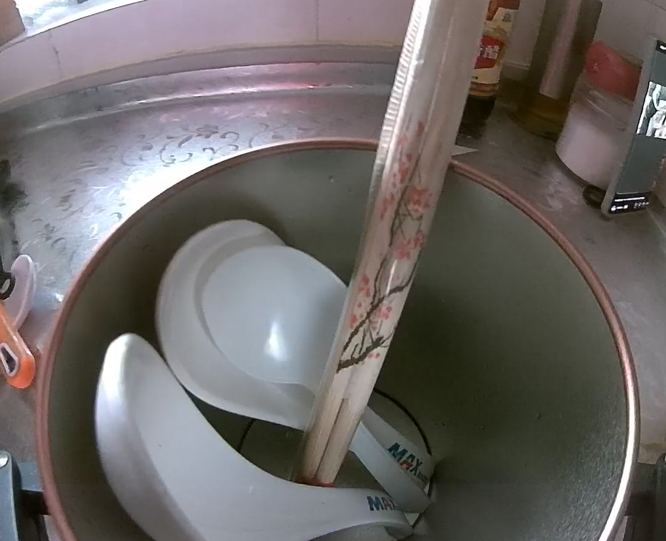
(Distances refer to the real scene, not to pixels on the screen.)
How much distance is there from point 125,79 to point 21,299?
0.269 meters

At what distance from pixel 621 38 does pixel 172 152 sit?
18.84 inches

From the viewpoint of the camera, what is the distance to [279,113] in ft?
1.080

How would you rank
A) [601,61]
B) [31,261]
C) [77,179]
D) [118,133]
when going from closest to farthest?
1. [31,261]
2. [601,61]
3. [77,179]
4. [118,133]

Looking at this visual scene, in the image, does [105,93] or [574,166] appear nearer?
[574,166]

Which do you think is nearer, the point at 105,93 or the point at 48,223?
the point at 48,223

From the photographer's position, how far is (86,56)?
0.297 m

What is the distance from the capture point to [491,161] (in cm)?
30.1

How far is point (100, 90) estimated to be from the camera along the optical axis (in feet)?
1.067

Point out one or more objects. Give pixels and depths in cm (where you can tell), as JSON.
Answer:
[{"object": "metal utensil pot", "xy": [541, 322]}, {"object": "phone", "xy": [646, 126], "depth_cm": 20.3}, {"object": "white spoon", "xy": [18, 291], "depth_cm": 18.1}]

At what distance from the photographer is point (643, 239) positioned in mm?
254

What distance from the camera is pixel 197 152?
29.4 cm

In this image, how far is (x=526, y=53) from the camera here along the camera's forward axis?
12.40 inches

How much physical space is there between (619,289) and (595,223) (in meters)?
0.068

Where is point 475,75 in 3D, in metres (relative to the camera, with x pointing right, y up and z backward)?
(0.124, 0.168, -0.281)

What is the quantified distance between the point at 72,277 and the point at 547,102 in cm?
43.7

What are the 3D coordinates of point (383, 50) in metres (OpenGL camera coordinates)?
(0.051, 0.219, -0.330)

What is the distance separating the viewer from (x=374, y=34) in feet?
1.048
